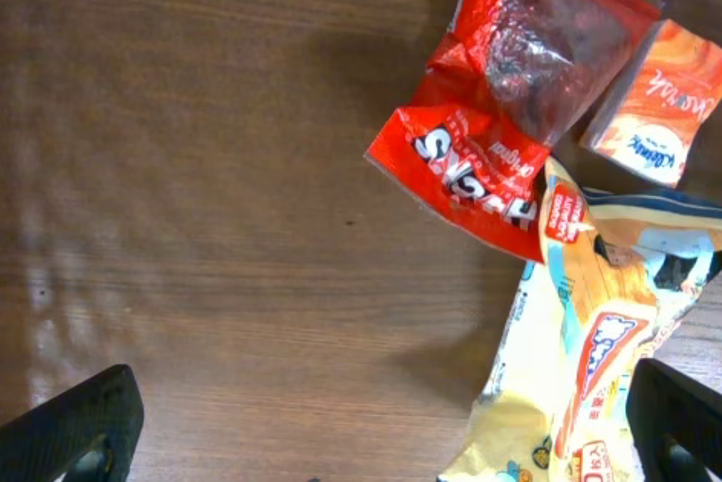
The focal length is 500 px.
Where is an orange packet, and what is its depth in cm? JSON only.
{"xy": [667, 91], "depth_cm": 25.5}
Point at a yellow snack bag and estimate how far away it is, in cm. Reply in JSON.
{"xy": [640, 248], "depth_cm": 24.0}
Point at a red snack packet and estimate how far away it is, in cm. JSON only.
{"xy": [551, 22], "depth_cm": 24.1}
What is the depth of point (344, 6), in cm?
27.3
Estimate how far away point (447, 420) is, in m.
0.32
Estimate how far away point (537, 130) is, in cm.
24.9
